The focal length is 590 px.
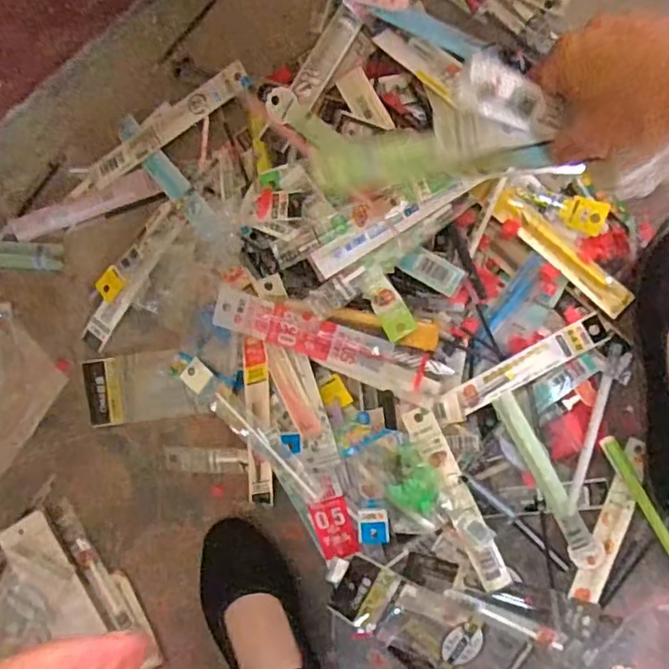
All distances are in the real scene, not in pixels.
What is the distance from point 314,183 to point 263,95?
0.309 feet

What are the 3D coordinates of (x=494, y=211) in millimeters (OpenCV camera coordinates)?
(137, -105, 504)

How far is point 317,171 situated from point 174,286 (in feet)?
0.57

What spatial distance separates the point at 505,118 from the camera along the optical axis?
33.9 centimetres

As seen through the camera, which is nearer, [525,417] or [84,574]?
[525,417]

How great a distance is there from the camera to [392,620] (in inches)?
21.46

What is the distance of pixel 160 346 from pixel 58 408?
13.0cm

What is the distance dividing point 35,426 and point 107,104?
1.097 feet

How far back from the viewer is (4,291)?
62.7 cm

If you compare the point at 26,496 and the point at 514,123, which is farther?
the point at 26,496

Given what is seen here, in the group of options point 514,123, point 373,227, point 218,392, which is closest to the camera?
point 514,123

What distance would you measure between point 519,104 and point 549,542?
377 millimetres

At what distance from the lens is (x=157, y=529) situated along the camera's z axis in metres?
0.59

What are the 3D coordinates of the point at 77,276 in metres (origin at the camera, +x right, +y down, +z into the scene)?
(-0.269, -0.060, 0.618)

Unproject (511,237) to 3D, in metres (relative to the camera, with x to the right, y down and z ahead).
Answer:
(0.151, -0.082, 0.502)

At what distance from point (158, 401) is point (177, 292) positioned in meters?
0.11

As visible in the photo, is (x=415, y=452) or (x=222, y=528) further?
(x=222, y=528)

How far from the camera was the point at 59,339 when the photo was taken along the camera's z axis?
0.61 meters

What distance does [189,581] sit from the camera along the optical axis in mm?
577

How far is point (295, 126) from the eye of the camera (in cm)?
51.4

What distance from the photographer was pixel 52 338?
0.61 metres

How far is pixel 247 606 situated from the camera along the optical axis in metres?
0.52

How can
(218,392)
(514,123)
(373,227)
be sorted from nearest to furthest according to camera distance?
(514,123), (373,227), (218,392)
